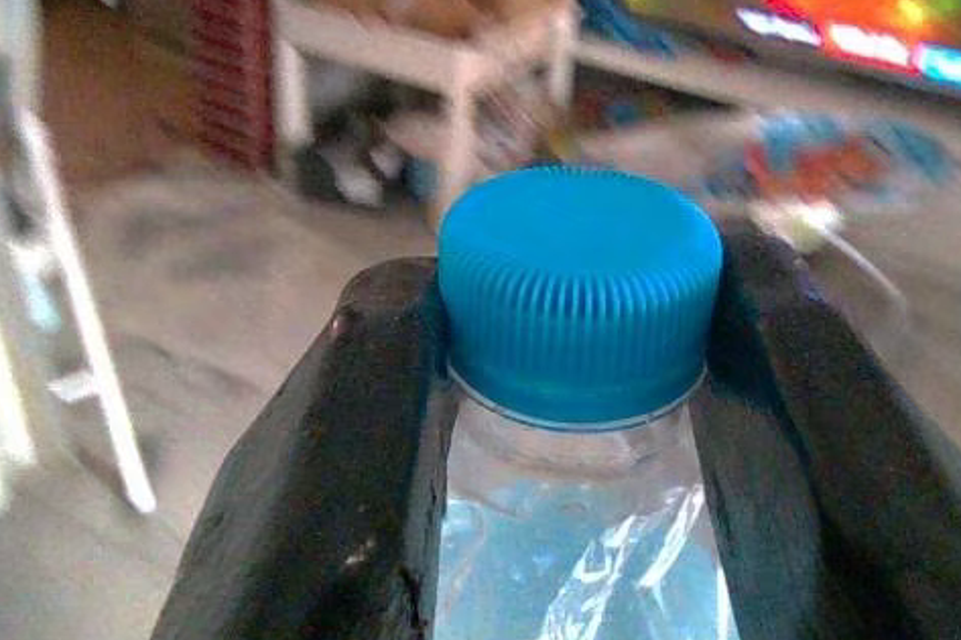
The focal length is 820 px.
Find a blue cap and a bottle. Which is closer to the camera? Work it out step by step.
Blue cap: pixel (578, 271), depth ≈ 7.9 cm
Bottle: pixel (582, 602), depth ≈ 10.4 cm
Depths: 7.9 < 10.4
Answer: blue cap
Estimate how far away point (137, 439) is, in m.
1.12
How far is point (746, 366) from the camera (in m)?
0.07
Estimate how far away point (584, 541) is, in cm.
9.7
